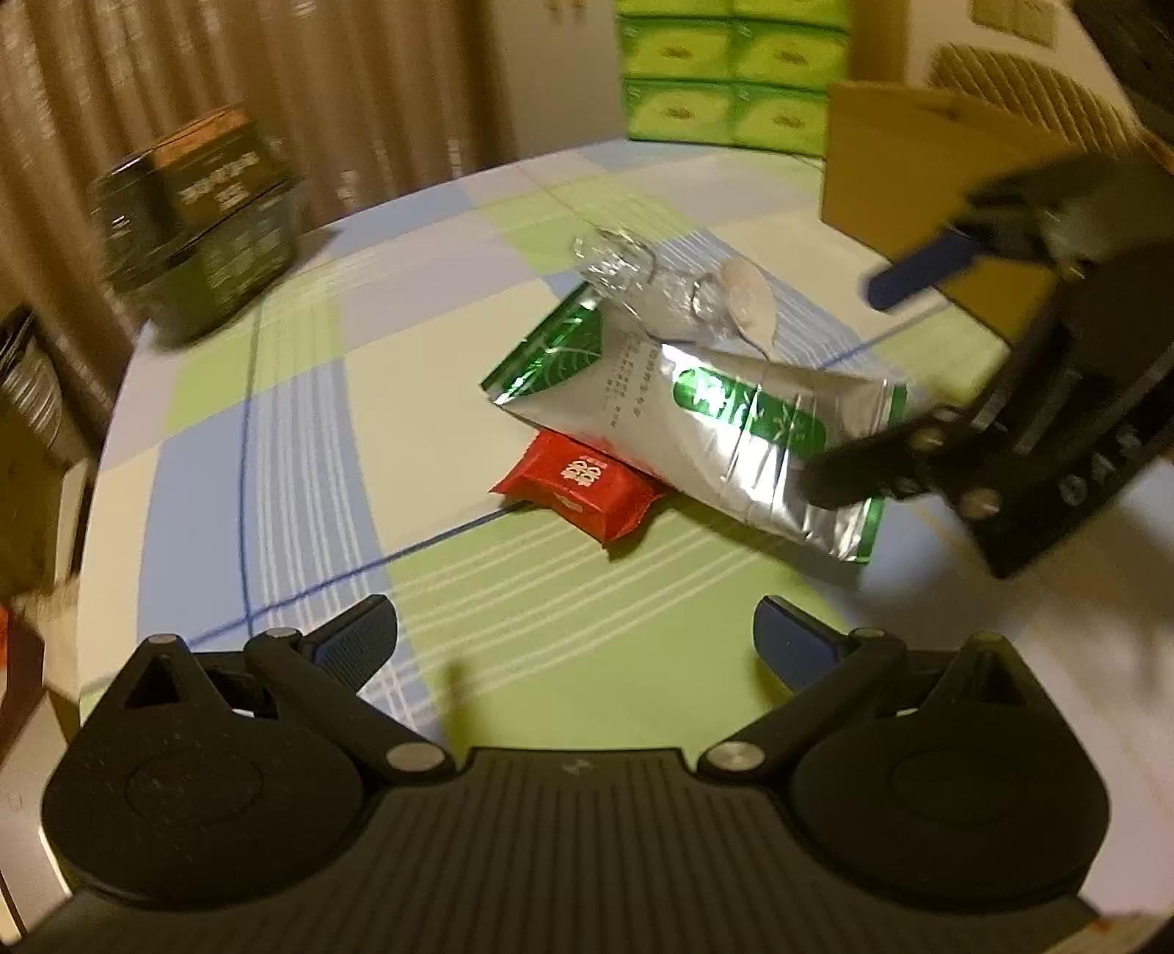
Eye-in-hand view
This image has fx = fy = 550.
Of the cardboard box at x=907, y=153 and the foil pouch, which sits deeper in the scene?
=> the cardboard box
